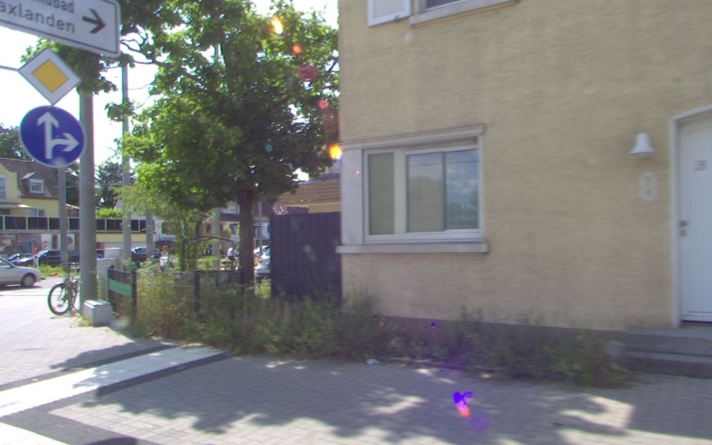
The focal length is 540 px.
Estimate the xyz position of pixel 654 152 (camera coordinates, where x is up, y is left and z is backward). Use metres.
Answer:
(0.71, -3.13, -5.47)

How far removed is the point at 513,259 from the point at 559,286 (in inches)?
24.7

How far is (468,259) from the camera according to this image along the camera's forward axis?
22.2 ft

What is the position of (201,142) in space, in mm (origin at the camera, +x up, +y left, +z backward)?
(1283, 2598, -9325)

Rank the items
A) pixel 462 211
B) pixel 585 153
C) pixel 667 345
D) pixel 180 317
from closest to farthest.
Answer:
pixel 667 345 → pixel 585 153 → pixel 462 211 → pixel 180 317

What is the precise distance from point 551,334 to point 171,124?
7758 mm

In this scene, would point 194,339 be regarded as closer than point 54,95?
No

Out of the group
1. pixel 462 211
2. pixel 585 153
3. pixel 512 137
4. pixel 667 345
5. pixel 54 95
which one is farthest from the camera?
pixel 462 211

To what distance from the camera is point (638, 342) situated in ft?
17.2

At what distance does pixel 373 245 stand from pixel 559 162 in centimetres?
274

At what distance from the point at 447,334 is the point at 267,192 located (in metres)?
6.78

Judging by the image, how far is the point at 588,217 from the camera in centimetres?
600

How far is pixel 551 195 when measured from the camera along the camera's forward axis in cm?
622

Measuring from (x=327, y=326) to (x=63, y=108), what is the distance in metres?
3.53

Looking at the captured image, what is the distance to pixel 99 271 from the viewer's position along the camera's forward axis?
13739 mm

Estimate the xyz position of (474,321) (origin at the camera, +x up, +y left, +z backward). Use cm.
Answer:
(-113, -141, -627)

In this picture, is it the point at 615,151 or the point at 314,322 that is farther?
the point at 314,322

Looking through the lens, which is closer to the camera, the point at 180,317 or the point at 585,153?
the point at 585,153

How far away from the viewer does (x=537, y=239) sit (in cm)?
632

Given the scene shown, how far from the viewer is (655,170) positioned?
5624 millimetres

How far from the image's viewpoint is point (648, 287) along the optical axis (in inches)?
222

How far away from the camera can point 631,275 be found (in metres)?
5.72

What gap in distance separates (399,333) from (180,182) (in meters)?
6.12
